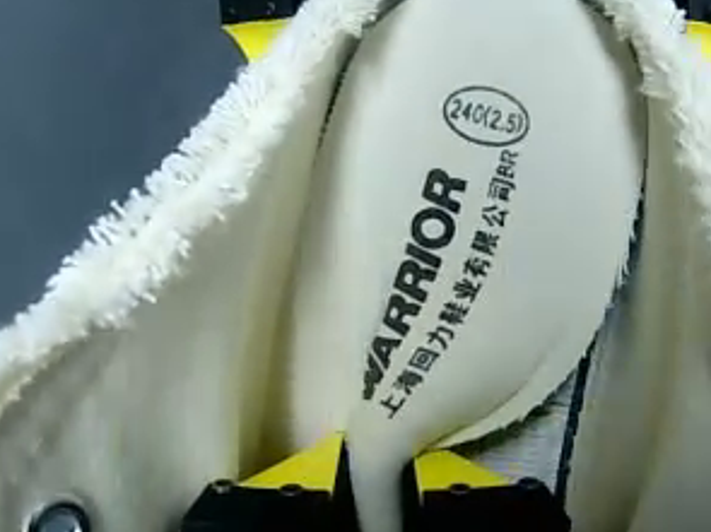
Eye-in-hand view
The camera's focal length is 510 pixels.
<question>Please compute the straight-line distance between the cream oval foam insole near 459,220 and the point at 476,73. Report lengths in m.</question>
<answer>0.029 m</answer>
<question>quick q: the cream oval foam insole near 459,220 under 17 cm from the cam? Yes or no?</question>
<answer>yes</answer>
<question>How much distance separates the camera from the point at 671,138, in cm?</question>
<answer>7.4 cm</answer>
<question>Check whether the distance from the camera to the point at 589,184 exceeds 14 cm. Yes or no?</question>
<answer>no</answer>
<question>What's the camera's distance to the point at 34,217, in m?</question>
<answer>0.166 m</answer>
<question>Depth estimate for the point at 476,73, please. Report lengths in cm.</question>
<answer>9.0 cm</answer>
